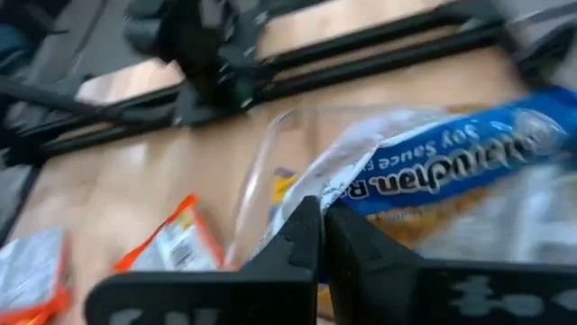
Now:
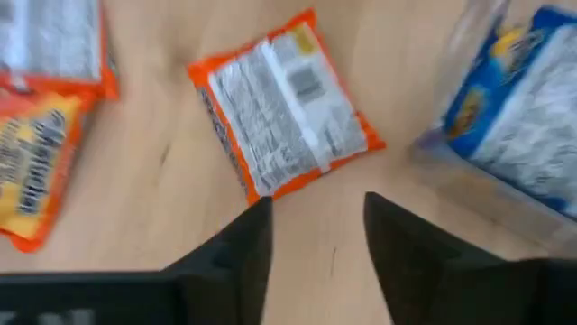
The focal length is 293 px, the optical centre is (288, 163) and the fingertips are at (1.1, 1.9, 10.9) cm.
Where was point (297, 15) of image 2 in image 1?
[181, 203]
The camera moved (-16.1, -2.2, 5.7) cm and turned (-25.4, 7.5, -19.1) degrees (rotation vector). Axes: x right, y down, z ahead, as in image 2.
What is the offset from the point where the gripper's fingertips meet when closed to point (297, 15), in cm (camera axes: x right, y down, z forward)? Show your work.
Match in image 1: (181, 203)
Lens distortion: small
Without the rotation = (181, 203) rotated by (25.4, -7.5, 19.1) degrees = (141, 20)
Disparity in x = 141 − 297 = -156 px
Pixels from centre = 141 − 288 = -147 px
Depth = (focal length × move right − pixels from centre × move ahead) ÷ disparity = (293 × (-16.1) − (-147) × 5.7) ÷ (-156) = (-4717.3 − (-837.9)) ÷ (-156) = -3879.4 ÷ (-156) = 24.9 cm
Right of the camera = (x − centre x) × depth ÷ focal length = (297 − 288) × 24.9 ÷ 293 = 0.8 cm
Down from the camera = (y − centre y) × depth ÷ focal length = (15 − 163) × 24.9 ÷ 293 = -12.6 cm
Offset = (right, down, depth) − fingertips = (0.8, -12.6, 24.9) − (1.1, 1.9, 10.9) = (-0.3, -14.5, 14.0) cm
Between the fingers? no
